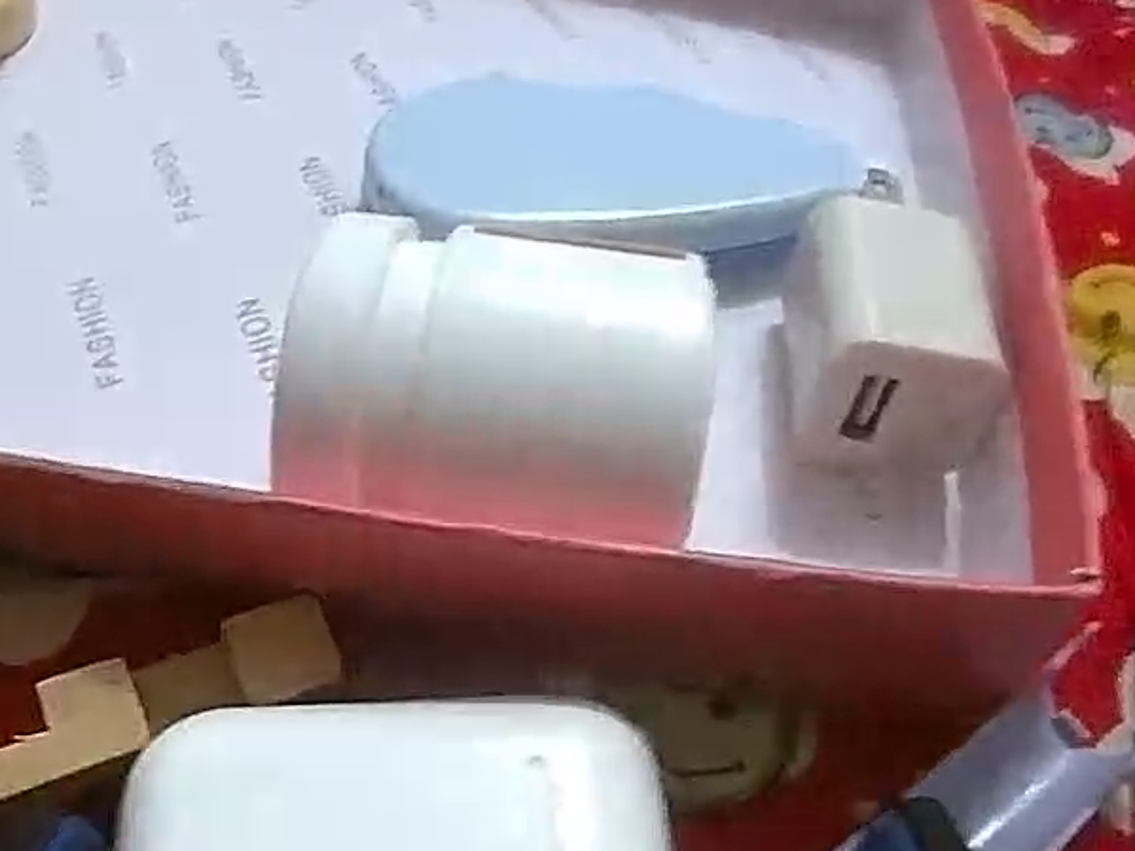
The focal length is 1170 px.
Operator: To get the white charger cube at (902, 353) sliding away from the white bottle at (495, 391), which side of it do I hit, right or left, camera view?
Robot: Left.
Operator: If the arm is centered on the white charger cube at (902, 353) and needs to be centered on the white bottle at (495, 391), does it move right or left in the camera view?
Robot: Left.
